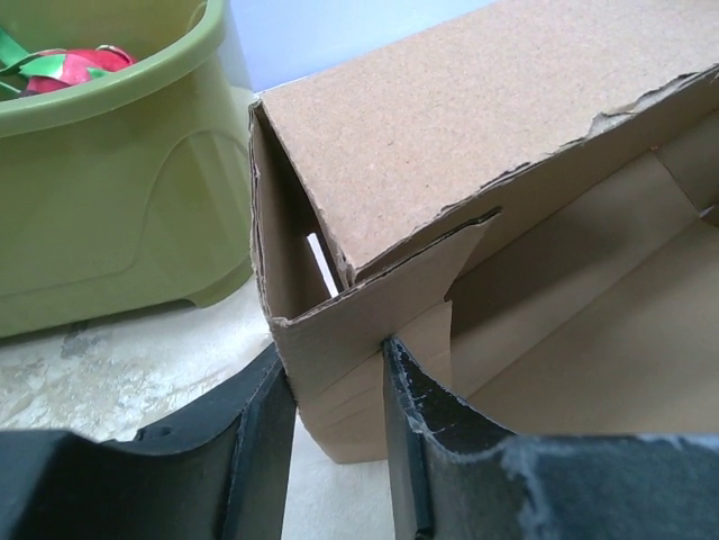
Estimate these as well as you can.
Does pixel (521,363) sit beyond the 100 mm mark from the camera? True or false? true
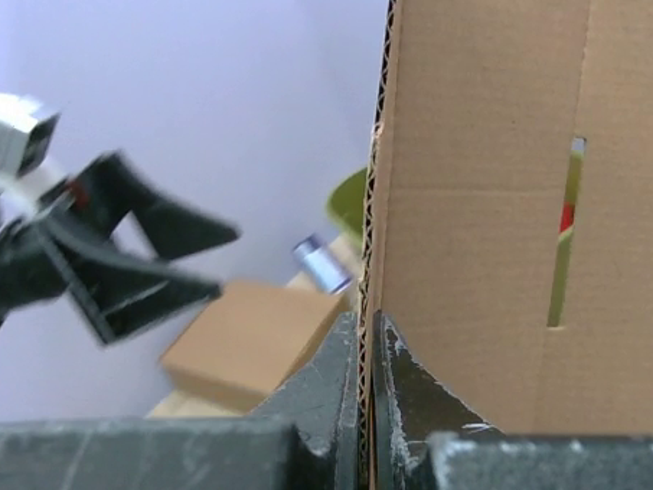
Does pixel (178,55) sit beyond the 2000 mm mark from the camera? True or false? false
